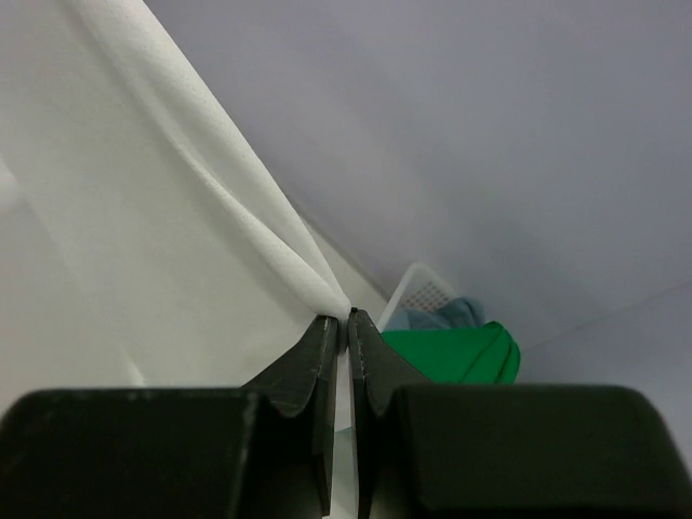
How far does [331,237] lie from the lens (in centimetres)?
82.8

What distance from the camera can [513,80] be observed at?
55.6cm

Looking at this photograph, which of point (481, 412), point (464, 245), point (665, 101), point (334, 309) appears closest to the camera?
point (481, 412)

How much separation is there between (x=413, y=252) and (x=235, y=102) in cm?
42.7

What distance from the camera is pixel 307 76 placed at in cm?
68.8

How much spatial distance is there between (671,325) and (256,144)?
71.2 centimetres

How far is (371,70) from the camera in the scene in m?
0.636

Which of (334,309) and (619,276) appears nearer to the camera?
(334,309)

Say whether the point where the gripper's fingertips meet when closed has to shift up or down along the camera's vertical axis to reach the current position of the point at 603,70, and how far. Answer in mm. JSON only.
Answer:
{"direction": "up", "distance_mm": 246}

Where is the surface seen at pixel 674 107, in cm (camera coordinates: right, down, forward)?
(39.0, -17.7, 49.5)

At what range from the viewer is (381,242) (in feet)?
2.594

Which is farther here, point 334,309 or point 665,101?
point 665,101

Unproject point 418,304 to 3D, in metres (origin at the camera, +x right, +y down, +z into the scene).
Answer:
(0.141, 0.085, 0.781)

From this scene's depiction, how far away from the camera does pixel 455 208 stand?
68.8 cm

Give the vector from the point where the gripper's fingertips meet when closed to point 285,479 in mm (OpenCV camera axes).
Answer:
(-7, 8, -93)

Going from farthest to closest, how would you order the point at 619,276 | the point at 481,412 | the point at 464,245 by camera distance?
the point at 464,245 → the point at 619,276 → the point at 481,412

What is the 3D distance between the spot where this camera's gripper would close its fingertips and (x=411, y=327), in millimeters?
521

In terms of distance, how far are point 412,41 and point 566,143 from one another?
9.87 inches

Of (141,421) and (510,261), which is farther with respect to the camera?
(510,261)

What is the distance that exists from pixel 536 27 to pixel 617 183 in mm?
228

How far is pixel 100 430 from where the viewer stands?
32 mm

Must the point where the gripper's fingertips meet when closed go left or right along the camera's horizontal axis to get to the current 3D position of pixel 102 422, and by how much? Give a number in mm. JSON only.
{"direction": "left", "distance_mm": 18}

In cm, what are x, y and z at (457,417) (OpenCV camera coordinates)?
(0.9, 1.2, 3.2)

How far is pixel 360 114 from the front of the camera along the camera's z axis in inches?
26.77

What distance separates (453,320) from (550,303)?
0.160 m

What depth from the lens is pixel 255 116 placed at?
2.539 ft

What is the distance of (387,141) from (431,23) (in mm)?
179
